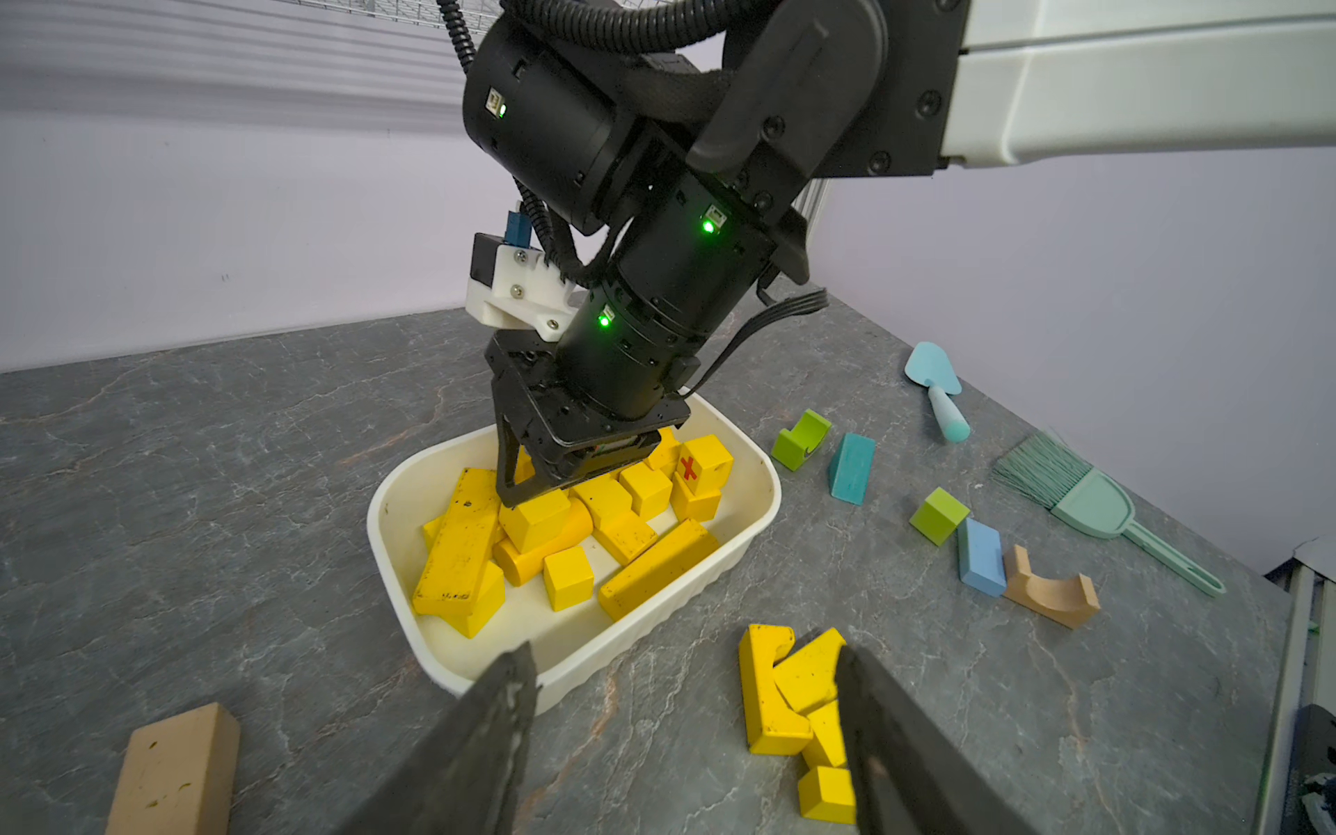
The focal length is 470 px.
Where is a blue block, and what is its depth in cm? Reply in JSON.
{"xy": [982, 557], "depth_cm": 38.6}
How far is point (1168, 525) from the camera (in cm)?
48.9
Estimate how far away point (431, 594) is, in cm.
25.2
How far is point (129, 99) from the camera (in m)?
0.36
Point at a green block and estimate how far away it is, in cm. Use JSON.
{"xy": [800, 440], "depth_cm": 44.4}
